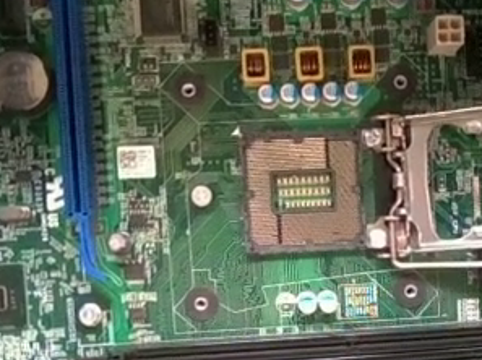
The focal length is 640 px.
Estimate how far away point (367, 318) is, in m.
0.23
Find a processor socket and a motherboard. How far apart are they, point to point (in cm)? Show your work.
Processor socket: at (302, 192), depth ≈ 22.8 cm
Motherboard: at (187, 248), depth ≈ 22.8 cm
Gap in the image plane ≈ 4.6 cm
Depth gap = 22.8 − 22.8 = 0.0 cm
Total distance = √(gap in the image plane² + depth gap²) = √(4.6² + 0.0²) = 4.6 cm
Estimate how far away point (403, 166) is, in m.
0.22
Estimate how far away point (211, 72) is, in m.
0.23
